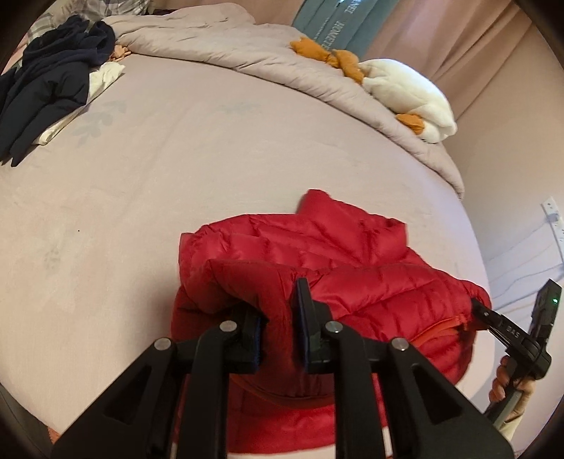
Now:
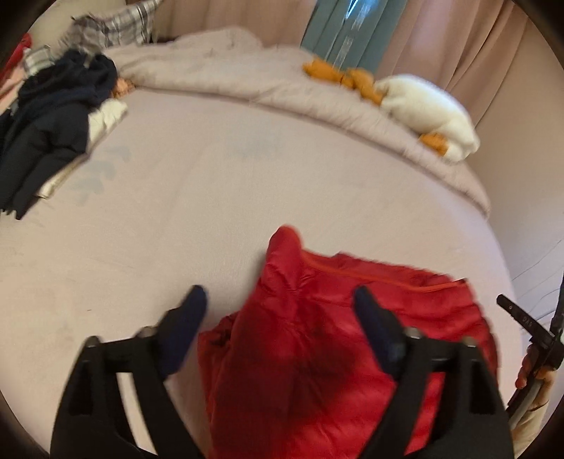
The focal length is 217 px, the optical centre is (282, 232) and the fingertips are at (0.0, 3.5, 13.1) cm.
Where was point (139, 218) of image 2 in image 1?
[132, 155]
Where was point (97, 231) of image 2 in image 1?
[93, 166]
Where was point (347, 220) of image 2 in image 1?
[316, 171]
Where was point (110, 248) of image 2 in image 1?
[104, 179]
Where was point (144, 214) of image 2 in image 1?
[137, 153]
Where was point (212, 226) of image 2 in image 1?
[195, 164]
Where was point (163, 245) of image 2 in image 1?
[152, 176]
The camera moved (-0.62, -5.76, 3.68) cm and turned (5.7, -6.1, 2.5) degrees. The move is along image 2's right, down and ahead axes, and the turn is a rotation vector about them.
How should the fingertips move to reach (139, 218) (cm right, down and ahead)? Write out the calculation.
Same point in image 1: (132, 155)
Lens distortion: too large to triangulate
Depth ≈ 23.7 cm
Right of the camera ≈ -18.6 cm
Down from the camera ≈ -1.8 cm
From the fingertips = (right, down, depth) − fingertips = (-18.6, -1.8, 23.7) − (0.0, 3.5, 13.1) = (-18.6, -5.3, 10.6) cm
Between the fingers? no
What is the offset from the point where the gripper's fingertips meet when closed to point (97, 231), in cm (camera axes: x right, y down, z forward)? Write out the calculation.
Same point in image 1: (93, 166)
Lens distortion: too large to triangulate
Depth ≈ 20.7 cm
Right of the camera ≈ -24.2 cm
Down from the camera ≈ -0.1 cm
From the fingertips = (right, down, depth) − fingertips = (-24.2, -0.1, 20.7) − (0.0, 3.5, 13.1) = (-24.2, -3.6, 7.6) cm
Between the fingers? no
